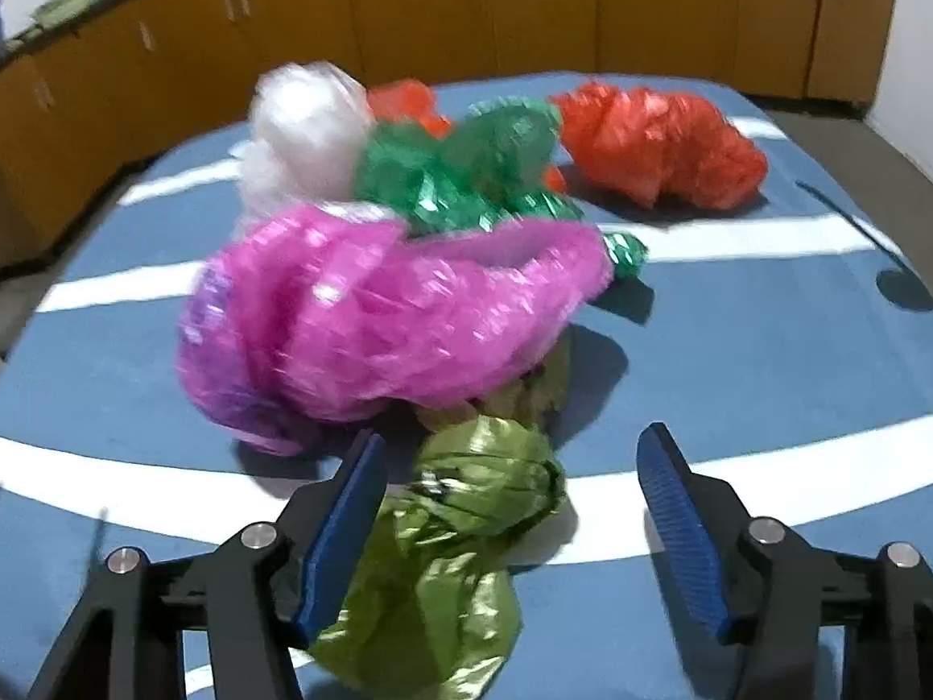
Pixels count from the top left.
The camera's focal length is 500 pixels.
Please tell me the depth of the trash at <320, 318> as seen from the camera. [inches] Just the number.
4.8

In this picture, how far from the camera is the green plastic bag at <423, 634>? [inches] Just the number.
4.1

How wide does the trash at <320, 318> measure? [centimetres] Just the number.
5.3

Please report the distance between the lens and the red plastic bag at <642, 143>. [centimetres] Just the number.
21.9

